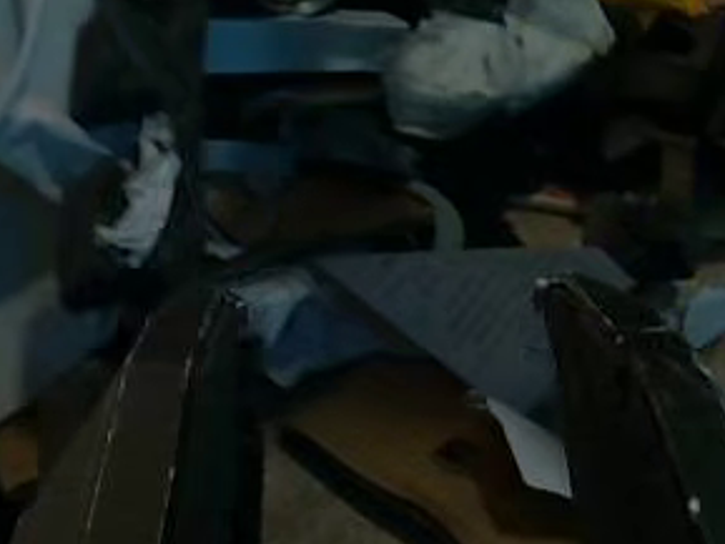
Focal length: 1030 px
<question>I want the one farther from the camera, point 658,417 or point 252,226.
[A] point 658,417
[B] point 252,226</question>
<answer>[B] point 252,226</answer>
<question>Let me check the distance from point 595,236 to point 392,510.
[A] 116 millimeters
[B] 240 millimeters</question>
<answer>[A] 116 millimeters</answer>
<question>Give me the range from the camera to point 595,236.
[A] 1213 millimeters
[B] 340 millimeters
[C] 643 millimeters</question>
<answer>[B] 340 millimeters</answer>
<question>Determine whether point 392,510 is positioned farther from the camera than point 698,241.
[A] Yes
[B] No</question>
<answer>[B] No</answer>
<question>How much distance separates the camera from point 513,480?
[A] 416 millimeters
[B] 191 millimeters
[C] 612 millimeters
[D] 282 millimeters</question>
<answer>[D] 282 millimeters</answer>
<question>Quick one: depth of point 81,457?
[A] 79 millimeters
[B] 47 millimeters</question>
<answer>[A] 79 millimeters</answer>
